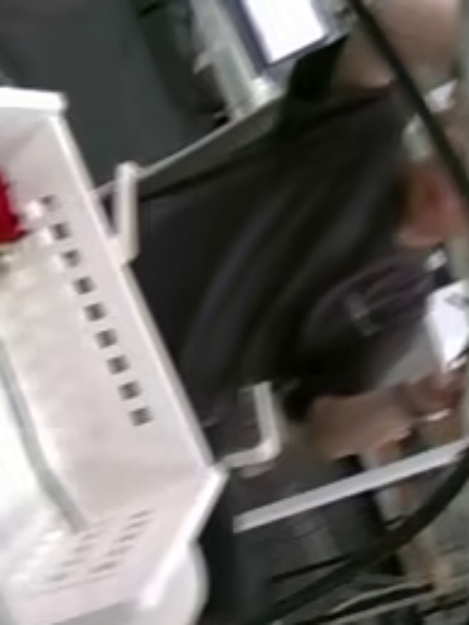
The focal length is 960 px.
| dist point 149,460 to point 139,407 (mm) | 50 |
| point 149,460 distance to camera (mm) | 865 |
| point 139,407 camera depth (mm) | 861 |
| further back: point 27,570 or point 30,244 | point 30,244 |
| more distant of point 120,575 / point 156,361 | point 156,361 |
| measured depth of point 112,79 (mm) | 3871 |
| point 27,570–point 156,361 distance (mm) | 226 |
| Distance (point 120,575, point 30,244) (mm) | 318 |
